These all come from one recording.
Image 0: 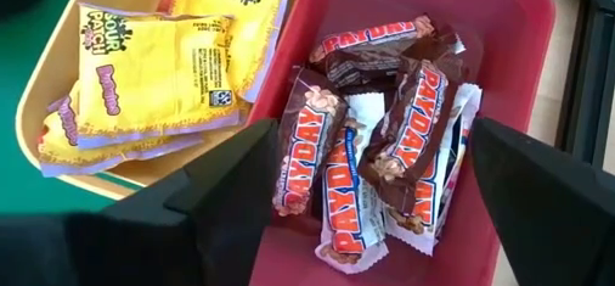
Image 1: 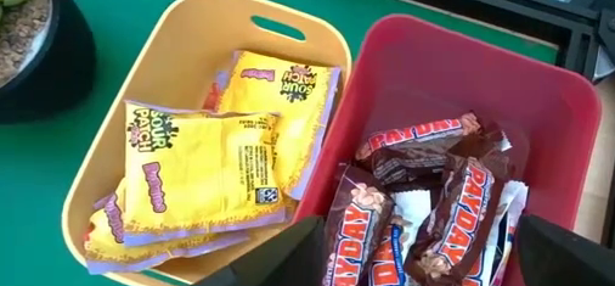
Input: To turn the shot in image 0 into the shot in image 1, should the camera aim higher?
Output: Yes.
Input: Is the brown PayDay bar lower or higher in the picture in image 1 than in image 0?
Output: Lower.
